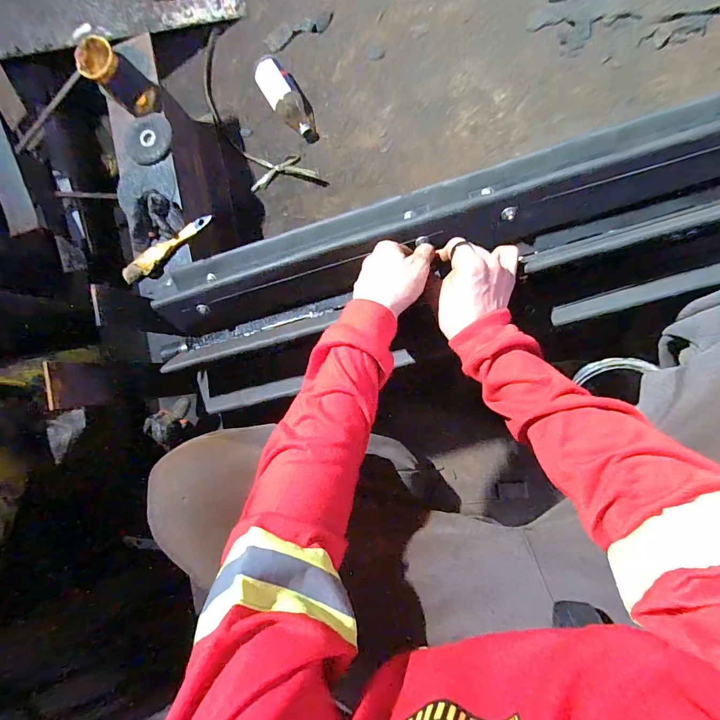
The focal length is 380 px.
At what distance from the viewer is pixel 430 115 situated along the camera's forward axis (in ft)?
2.535

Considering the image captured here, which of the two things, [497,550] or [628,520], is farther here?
[497,550]

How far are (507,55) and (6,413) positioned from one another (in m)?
1.095

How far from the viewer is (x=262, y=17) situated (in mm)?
835

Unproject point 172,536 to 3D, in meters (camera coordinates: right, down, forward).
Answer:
(-0.161, 0.152, 0.323)

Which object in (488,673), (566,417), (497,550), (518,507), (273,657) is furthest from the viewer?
(518,507)

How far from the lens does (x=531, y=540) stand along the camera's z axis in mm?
380

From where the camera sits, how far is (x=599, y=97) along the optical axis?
73.2cm

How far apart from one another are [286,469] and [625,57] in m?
0.967

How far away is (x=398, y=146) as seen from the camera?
0.783 metres

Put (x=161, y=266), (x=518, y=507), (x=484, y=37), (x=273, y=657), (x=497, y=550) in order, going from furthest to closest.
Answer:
(x=484, y=37) → (x=518, y=507) → (x=161, y=266) → (x=497, y=550) → (x=273, y=657)

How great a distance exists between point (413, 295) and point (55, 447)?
0.638 metres

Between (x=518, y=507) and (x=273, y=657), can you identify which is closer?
(x=273, y=657)

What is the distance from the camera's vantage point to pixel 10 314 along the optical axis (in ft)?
2.643

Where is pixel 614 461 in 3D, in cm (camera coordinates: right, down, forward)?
(20.0, 8.0, 29.6)

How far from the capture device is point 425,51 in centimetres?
77.1

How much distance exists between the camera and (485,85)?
75.1 cm

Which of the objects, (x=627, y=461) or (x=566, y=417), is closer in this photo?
(x=627, y=461)

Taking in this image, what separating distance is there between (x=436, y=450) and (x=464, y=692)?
50.1cm

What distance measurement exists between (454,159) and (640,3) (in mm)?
436

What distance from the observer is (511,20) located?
0.745 meters

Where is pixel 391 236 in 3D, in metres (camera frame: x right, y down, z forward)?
(0.037, -0.146, 0.446)

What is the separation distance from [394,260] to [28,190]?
0.767 metres
